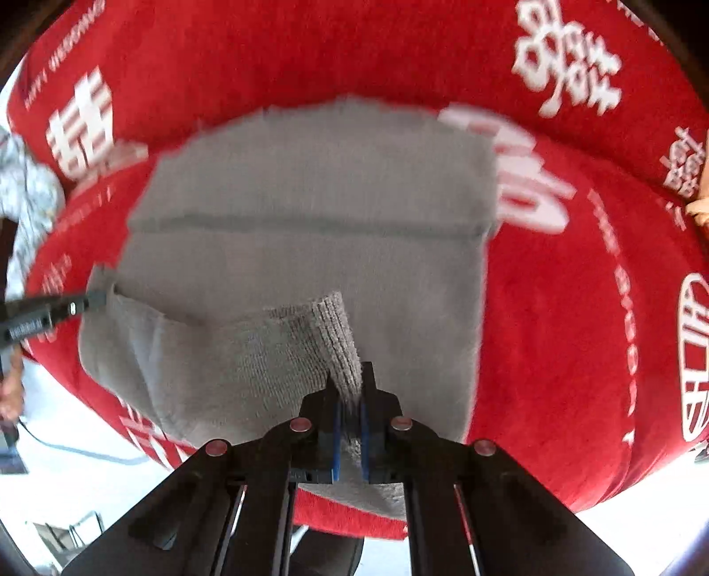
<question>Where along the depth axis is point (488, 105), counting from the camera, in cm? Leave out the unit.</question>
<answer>26.7</answer>
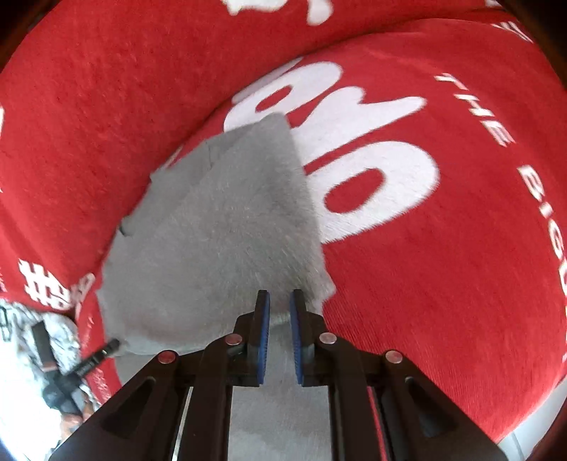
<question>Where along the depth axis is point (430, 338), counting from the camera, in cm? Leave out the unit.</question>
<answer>10.4</answer>
